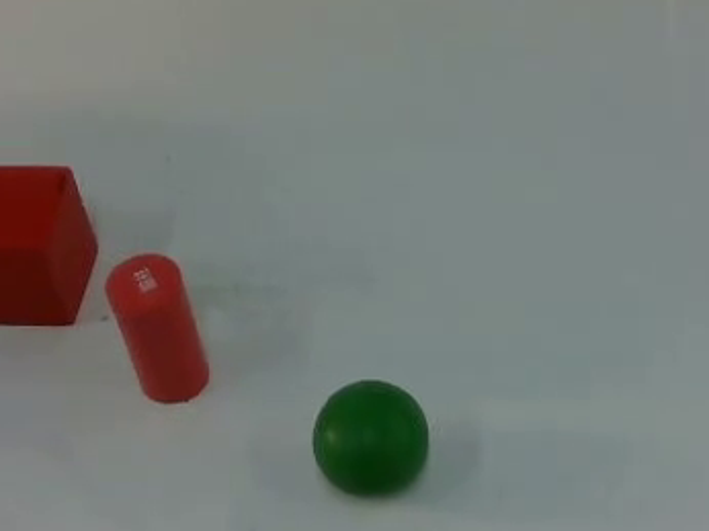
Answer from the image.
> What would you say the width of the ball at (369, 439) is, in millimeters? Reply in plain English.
The breadth of the ball at (369, 439) is about 43 mm.
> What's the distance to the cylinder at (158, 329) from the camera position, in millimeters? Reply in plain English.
The range from the camera to the cylinder at (158, 329) is 478 mm.
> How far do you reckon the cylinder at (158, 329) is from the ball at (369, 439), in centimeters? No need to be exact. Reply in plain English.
The 3D distance between the cylinder at (158, 329) and the ball at (369, 439) comes to 9 cm.
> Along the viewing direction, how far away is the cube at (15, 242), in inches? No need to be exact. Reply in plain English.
Measured from the camera, the cube at (15, 242) is 20 in away.
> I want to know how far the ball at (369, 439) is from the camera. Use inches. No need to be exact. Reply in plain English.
In this image, the depth of the ball at (369, 439) is roughly 18 in.
